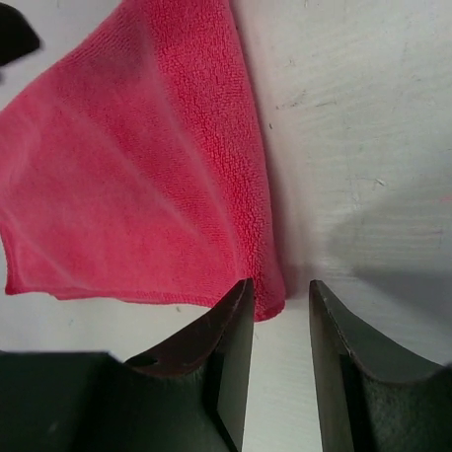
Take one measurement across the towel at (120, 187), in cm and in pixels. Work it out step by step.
Real size ≈ 15.6 cm
Endpoints: (97, 29), (137, 301)
Apparent size = √((137 - 97)² + (301 - 29)²) = 275 px
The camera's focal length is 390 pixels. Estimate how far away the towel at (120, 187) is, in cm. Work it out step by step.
Depth = focal length · real size / apparent size = 390 · 15.6 / 275 = 22.1 cm
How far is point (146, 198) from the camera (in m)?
0.207
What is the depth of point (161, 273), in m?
0.222
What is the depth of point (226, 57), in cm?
15.1
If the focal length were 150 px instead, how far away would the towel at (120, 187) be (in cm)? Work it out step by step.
Depth = focal length · real size / apparent size = 150 · 15.6 / 275 = 8.5 cm
